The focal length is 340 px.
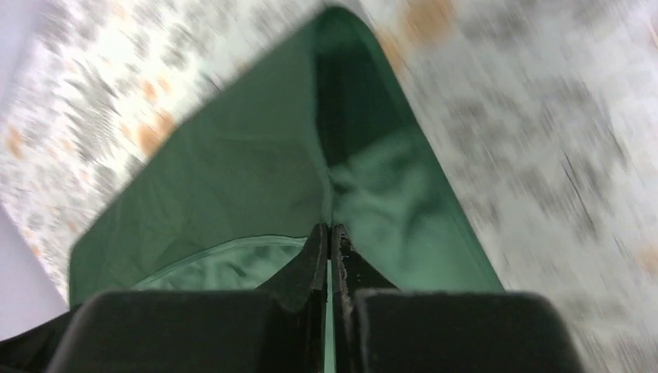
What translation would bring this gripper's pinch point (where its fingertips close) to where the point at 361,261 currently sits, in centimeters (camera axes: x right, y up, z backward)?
(1.0, -0.3, 5.0)

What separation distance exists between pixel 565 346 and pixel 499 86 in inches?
6.85

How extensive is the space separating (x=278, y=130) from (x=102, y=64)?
0.758ft

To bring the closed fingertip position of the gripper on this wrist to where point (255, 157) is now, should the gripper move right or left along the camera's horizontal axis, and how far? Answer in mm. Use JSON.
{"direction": "left", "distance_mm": 62}

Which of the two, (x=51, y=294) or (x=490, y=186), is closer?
(x=490, y=186)

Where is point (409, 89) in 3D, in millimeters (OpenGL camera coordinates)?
(46, 60, -199)

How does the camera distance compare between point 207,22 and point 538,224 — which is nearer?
point 538,224

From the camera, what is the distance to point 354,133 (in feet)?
0.743

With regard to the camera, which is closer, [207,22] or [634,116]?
[634,116]

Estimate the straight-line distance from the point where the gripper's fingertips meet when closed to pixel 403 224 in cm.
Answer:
9.5

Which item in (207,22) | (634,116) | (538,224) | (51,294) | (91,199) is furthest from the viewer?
(51,294)

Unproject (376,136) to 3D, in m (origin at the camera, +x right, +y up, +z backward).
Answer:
(0.029, 0.035, -0.219)

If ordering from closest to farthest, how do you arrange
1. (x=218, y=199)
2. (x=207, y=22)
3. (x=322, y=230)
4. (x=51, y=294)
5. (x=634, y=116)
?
(x=322, y=230), (x=634, y=116), (x=207, y=22), (x=218, y=199), (x=51, y=294)

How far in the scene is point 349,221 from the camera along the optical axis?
25.0 cm

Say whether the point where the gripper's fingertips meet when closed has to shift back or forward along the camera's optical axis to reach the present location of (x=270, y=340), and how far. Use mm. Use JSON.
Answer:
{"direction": "back", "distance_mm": 115}

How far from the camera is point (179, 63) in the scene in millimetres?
287

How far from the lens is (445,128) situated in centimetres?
19.7

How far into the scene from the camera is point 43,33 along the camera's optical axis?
376mm

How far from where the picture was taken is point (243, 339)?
0.031m

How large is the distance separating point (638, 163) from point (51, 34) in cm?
52.8

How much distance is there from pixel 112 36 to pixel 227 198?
193mm

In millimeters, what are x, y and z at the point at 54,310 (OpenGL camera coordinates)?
(-623, -269, -745)

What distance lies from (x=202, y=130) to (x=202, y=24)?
8.6 cm

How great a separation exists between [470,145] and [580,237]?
0.077 metres

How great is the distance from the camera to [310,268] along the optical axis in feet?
0.305

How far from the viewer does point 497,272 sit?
0.213 m

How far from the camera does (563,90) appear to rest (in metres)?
0.163
